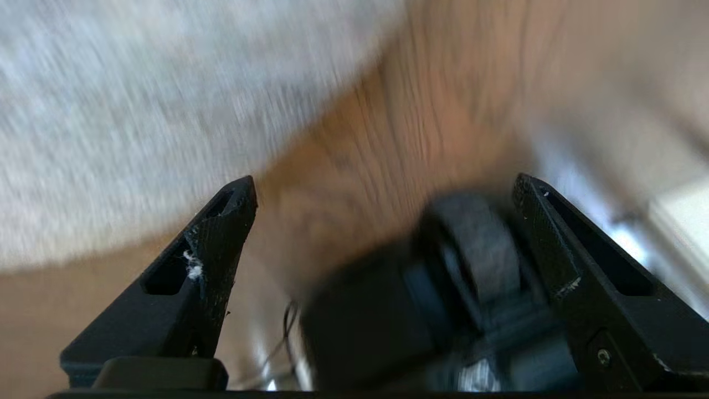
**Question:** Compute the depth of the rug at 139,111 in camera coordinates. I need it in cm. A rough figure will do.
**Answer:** 18 cm

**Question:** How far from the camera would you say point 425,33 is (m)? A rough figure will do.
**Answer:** 0.24 m

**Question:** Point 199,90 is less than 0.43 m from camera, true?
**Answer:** yep

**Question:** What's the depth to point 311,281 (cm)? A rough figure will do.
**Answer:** 53 cm

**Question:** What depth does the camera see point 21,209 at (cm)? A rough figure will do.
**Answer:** 20 cm

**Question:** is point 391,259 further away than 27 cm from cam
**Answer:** yep

